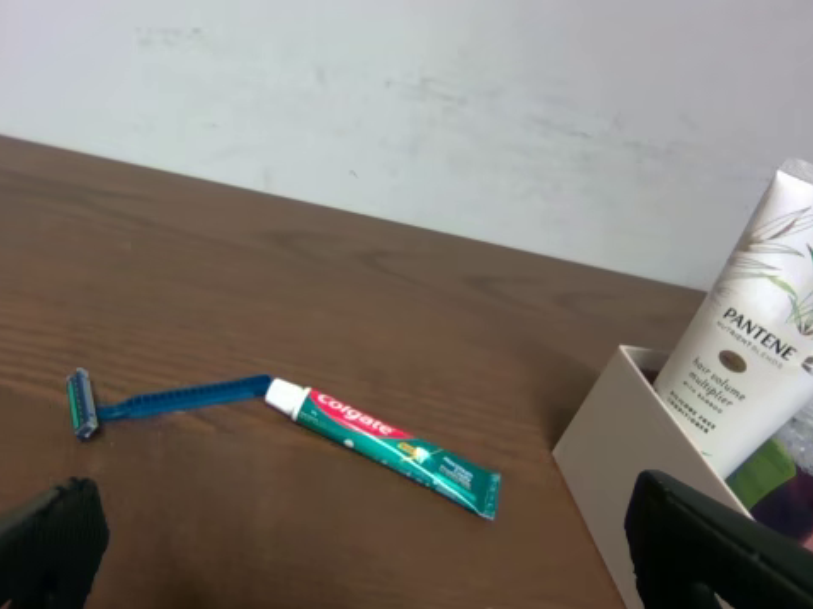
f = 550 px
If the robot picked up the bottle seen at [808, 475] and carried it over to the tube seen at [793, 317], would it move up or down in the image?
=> up
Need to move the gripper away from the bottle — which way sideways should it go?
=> left
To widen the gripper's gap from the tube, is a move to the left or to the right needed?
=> left
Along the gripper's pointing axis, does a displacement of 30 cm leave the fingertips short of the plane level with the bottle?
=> no
